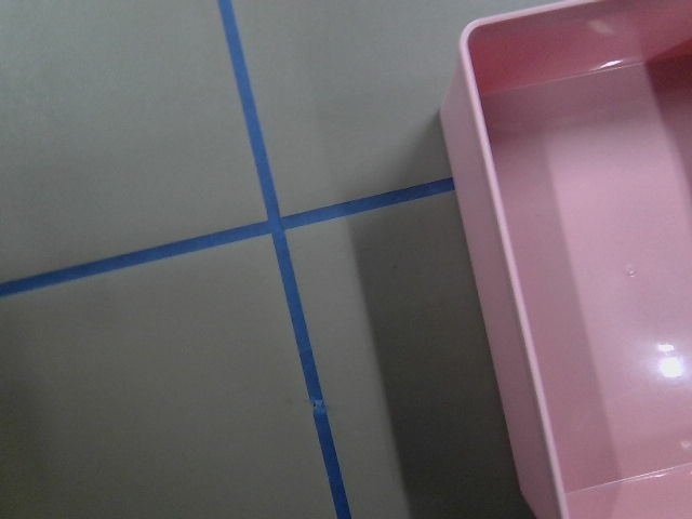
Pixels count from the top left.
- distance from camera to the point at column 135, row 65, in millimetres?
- I'd say 372 mm.
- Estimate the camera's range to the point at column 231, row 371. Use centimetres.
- Depth: 36.7 cm.
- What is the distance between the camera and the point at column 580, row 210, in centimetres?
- That's 37.1 cm.
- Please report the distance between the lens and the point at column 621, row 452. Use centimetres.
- Approximately 36.7 cm.
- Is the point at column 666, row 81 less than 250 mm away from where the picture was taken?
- No
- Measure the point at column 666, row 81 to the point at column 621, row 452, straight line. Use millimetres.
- Estimated: 279 mm.
